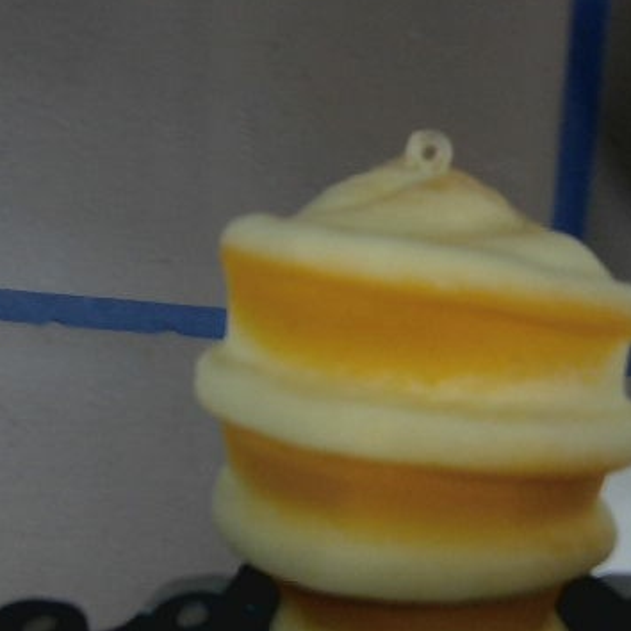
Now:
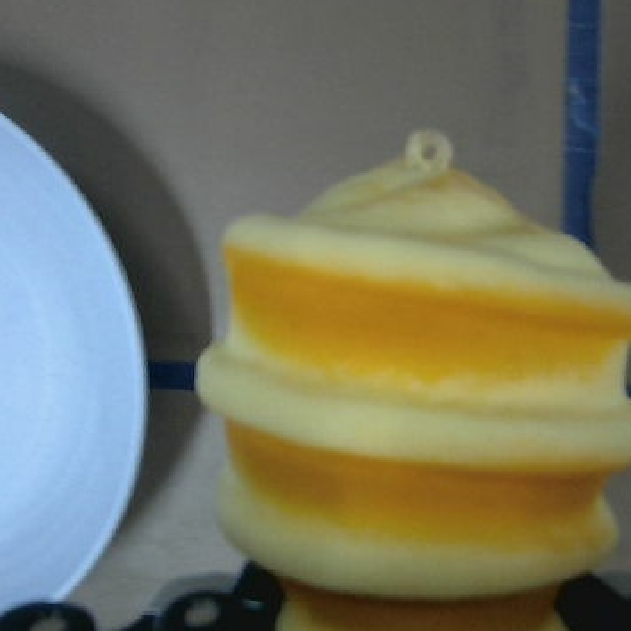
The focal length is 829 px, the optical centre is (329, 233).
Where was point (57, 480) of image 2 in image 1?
out of view
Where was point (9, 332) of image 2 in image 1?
out of view
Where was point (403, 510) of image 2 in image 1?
moved
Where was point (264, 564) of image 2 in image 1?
on the gripper
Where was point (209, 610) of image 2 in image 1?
on the gripper
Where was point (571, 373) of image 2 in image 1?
moved
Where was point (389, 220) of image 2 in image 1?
moved
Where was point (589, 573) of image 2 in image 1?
on the gripper
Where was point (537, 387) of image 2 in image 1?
moved
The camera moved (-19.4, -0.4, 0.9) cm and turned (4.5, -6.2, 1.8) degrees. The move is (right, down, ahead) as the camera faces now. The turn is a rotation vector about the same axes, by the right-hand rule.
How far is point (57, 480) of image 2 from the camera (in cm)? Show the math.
In image 1: out of view, so can't triangulate
Estimated depth ≈ 28.9 cm
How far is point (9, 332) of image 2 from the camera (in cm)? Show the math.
In image 1: out of view, so can't triangulate
Estimated depth ≈ 28.9 cm
